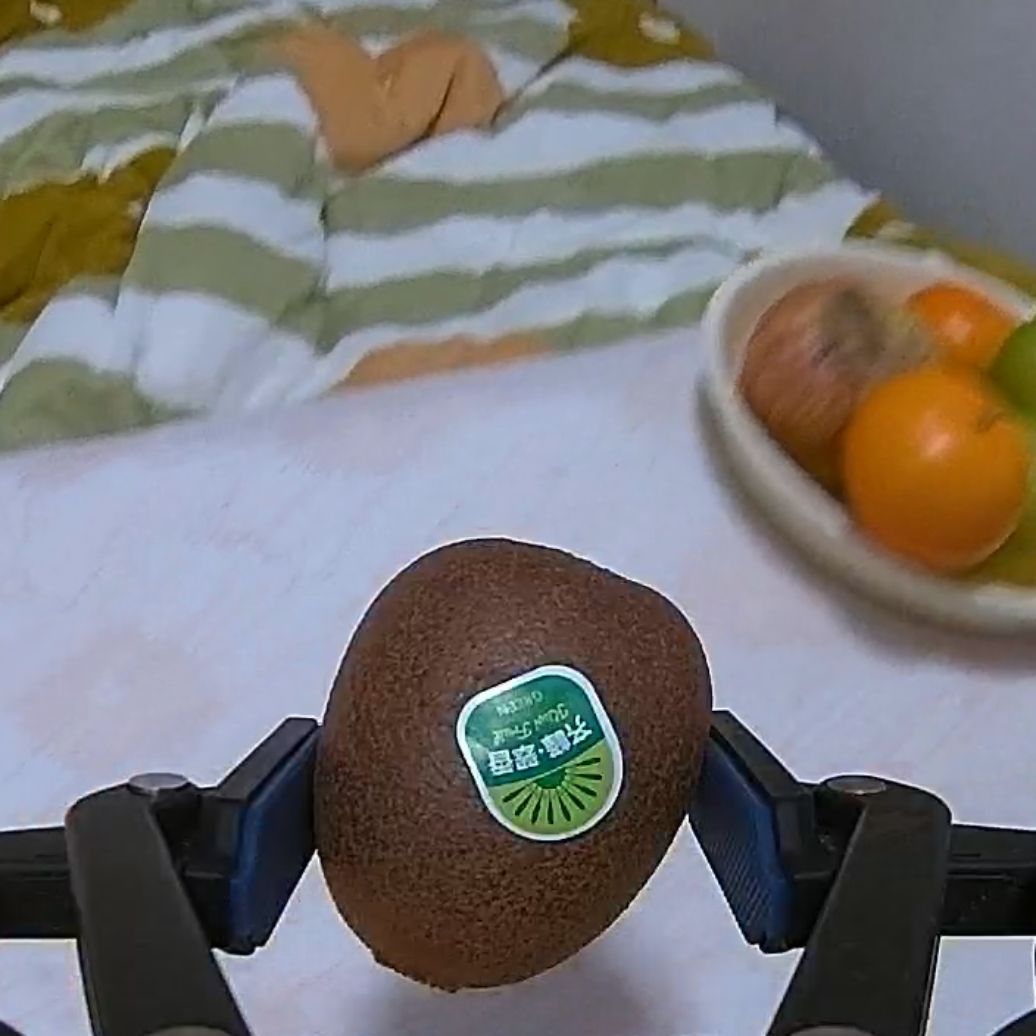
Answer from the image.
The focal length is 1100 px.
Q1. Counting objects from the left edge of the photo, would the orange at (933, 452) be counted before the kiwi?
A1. no

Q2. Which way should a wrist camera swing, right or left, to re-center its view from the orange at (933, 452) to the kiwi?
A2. left

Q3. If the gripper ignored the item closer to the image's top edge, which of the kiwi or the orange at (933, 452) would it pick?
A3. the kiwi

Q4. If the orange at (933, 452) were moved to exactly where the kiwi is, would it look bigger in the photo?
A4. yes

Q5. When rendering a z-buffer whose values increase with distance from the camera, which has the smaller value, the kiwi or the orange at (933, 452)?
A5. the kiwi

